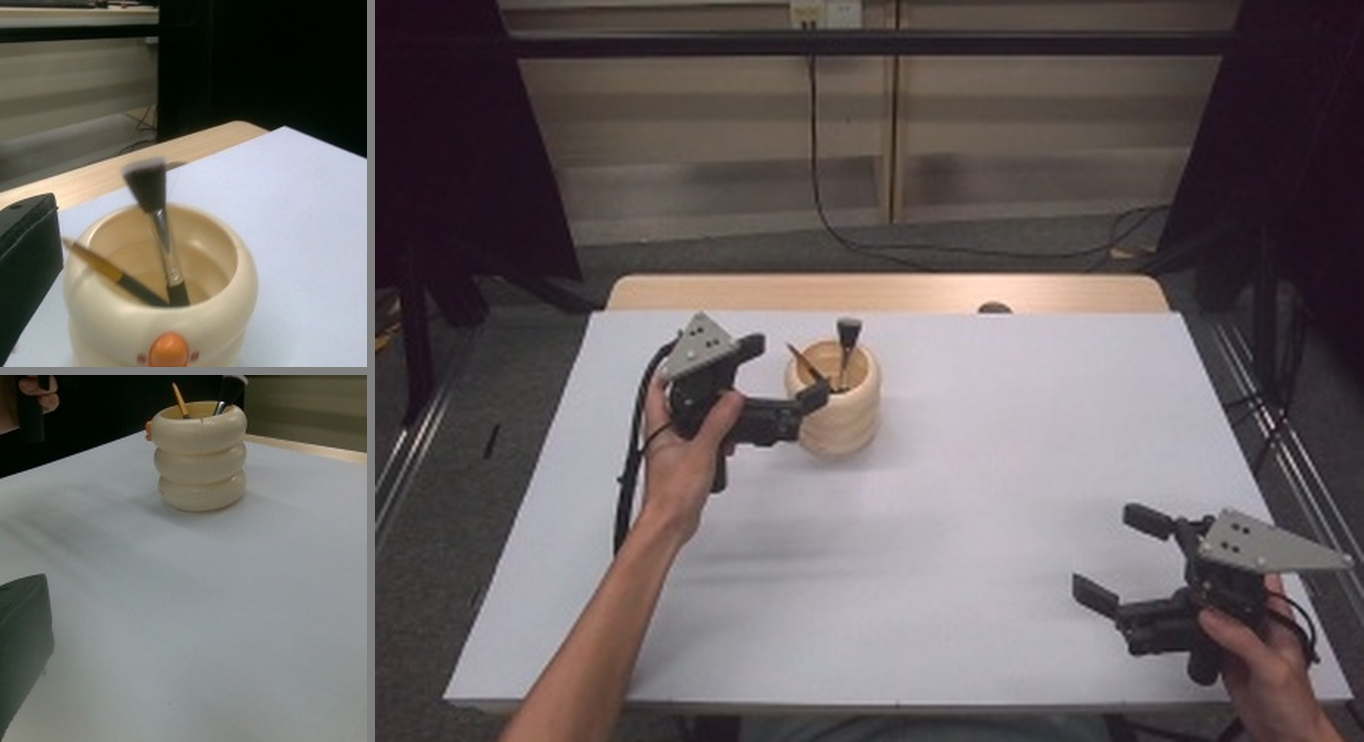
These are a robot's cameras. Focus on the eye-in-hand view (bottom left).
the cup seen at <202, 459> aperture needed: 9.5 centimeters
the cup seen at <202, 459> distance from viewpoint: 34.2 centimeters
